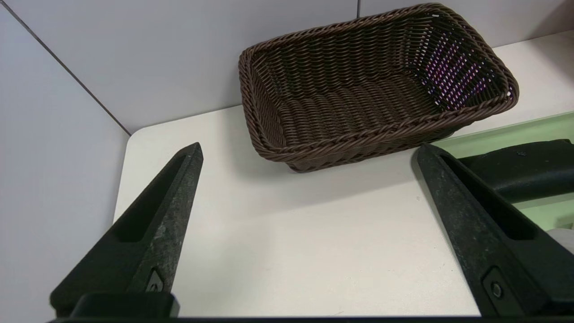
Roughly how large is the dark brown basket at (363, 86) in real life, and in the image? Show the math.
Actual size ≈ 29.8 cm
Edge pixels: (245, 115), (497, 58)
Size in pixels = sqrt((497 - 245)^2 + (115 - 58)^2) = 258 px
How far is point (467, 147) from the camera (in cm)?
38.0
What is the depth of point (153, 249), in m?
0.073
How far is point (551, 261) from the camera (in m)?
0.067
